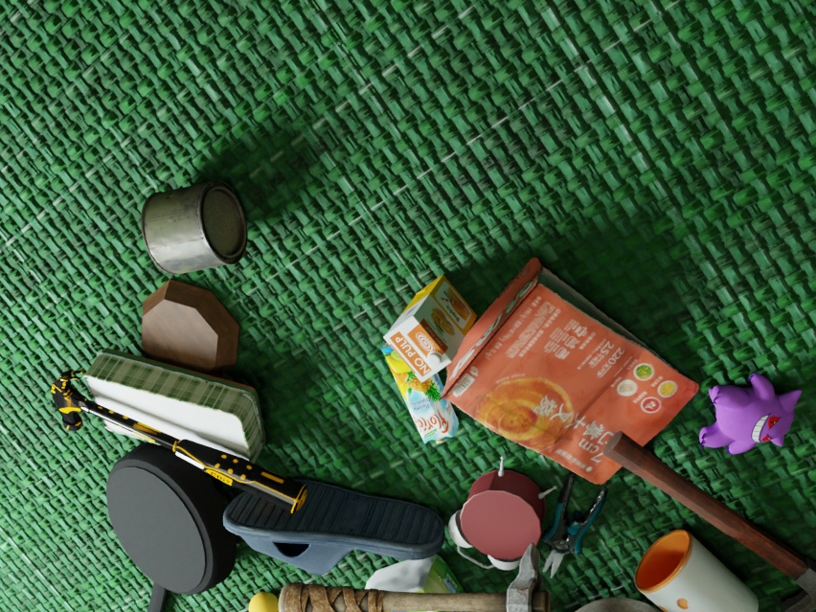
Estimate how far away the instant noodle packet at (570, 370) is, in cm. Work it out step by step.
Opposite edges: (483, 311), (650, 440)
Physical size ~ 21.7 cm
Apparent size = sqrt((650 - 483)**2 + (440 - 311)**2) = 211 px
Focal length ~ 880 px
Distance = focal length * physical size / apparent size = 880 * 21.7 / 211 = 90.5 cm
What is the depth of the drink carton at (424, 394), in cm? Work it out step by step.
Opposite edges: (390, 346), (437, 443)
Physical size ~ 11.8 cm
Apparent size = sqrt((437 - 390)**2 + (443 - 346)**2) = 108 px
Distance = focal length * physical size / apparent size = 880 * 11.8 / 108 = 96.1 cm
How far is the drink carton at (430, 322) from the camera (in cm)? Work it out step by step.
Opposite edges: (400, 357), (465, 300)
Physical size ~ 8.7 cm
Apparent size = sqrt((465 - 400)**2 + (357 - 300)**2) = 86 px
Distance = focal length * physical size / apparent size = 880 * 8.7 / 86 = 89.0 cm
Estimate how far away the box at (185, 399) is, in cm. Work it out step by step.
Opposite edges: (84, 374), (263, 427)
Physical size ~ 22.2 cm
Apparent size = sqrt((263 - 84)**2 + (427 - 374)**2) = 187 px
Distance = focal length * physical size / apparent size = 880 * 22.2 / 187 = 104.5 cm
